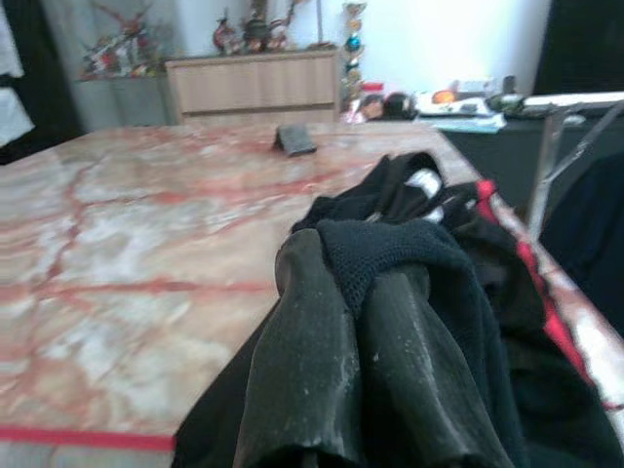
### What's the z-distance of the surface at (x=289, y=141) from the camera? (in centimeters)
71.1 cm.

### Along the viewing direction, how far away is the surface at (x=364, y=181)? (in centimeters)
35.0 cm.

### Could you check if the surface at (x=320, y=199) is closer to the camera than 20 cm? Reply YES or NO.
NO.

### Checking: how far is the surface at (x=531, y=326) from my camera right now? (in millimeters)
199 mm.

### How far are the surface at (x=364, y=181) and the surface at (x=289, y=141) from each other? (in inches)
15.4 in.

